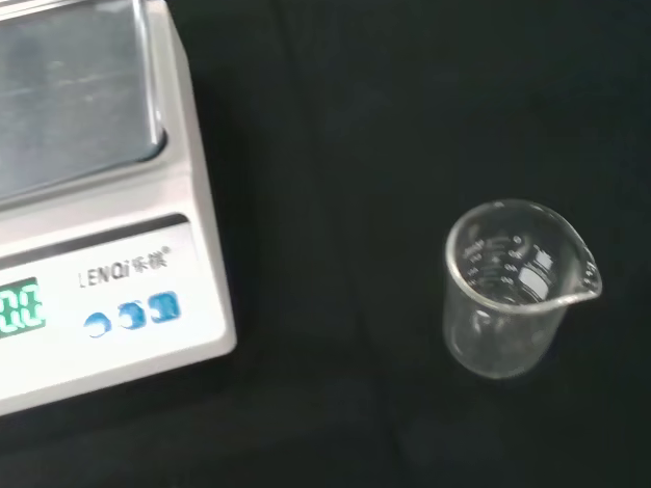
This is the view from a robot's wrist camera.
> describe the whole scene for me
A white electronic scale with a metal pan, a green display and blue buttons sits at the left, partly cut off by the frame. A clear glass beaker with white markings stands to the right, and it looks empty. Both are on a plain dark surface.
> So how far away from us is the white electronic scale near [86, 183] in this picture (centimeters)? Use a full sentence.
The camera sees the white electronic scale near [86, 183] at a depth of 31.6 cm.
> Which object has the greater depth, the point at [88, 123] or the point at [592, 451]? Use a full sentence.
Of the point at [88, 123] and the point at [592, 451], the camera is farther from the point at [88, 123].
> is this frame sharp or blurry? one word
Blurry
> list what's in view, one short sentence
An electronic scale and a glass beaker on a dark surface.
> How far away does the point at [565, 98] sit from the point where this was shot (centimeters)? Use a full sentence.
Along the camera's viewing axis, the point at [565, 98] is 39.8 cm out.
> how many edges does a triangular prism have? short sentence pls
A triangular prism has nine edges.
